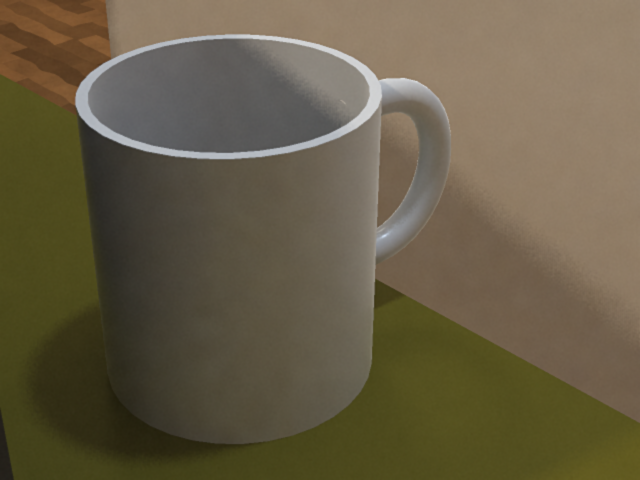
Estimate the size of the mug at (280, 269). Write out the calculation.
Real size ≈ 11.1 cm
Edges: (252, 35), (300, 432)
Size in the image = sqrt((300 - 252)^2 + (432 - 35)^2) = 400 px
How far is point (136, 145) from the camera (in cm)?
25.0
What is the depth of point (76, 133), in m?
0.448
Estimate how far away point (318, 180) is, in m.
0.256
